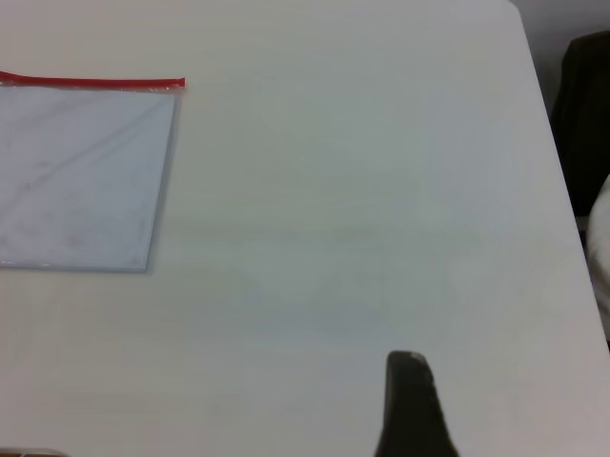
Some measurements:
How far away does the spot at (79, 69) sit from the point where this was shot in inches? Tell me briefly.
Answer:
Maybe 25.8 inches.
Looking at this photo, would you say the spot at (70, 19) is nearer to the camera than the spot at (571, 288)? (Y/N)
Answer:
N.
How far from the camera would you say the spot at (30, 210) is in inches? Tell me briefly.
Answer:
Approximately 21.7 inches.
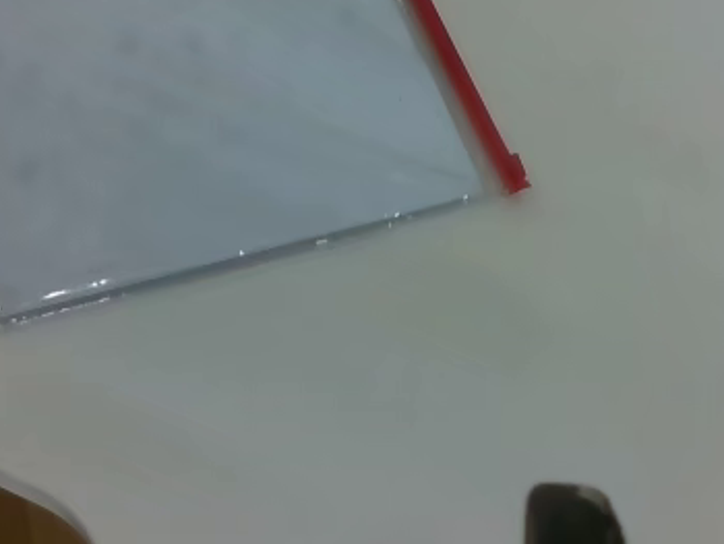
How far away does the spot at (288, 420) sit from the point where this was shot in inches? Tell me briefly.
Answer:
Maybe 19.8 inches.
How far from the camera would you say the spot at (96, 329) is in inches? Tell me briefly.
Answer:
Approximately 20.3 inches.
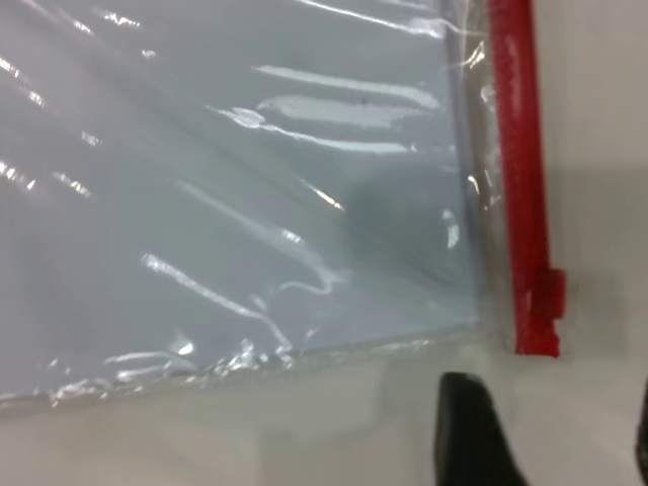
How far away does the spot at (166, 89) sit from the point where this was shot in inches? Tell me briefly.
Answer:
Maybe 6.3 inches.
How far from the camera would you say the spot at (635, 264) is in inches? Tell me briefly.
Answer:
Approximately 6.4 inches.
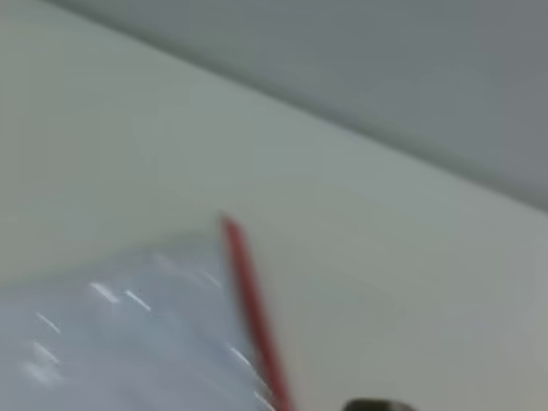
How far away does the spot at (503, 51) sit from the point where this was shot in inches? Tell me briefly.
Answer:
Maybe 29.2 inches.
How far from the camera would you say the spot at (421, 26) is in inches? Tell me briefly.
Answer:
Approximately 29.8 inches.
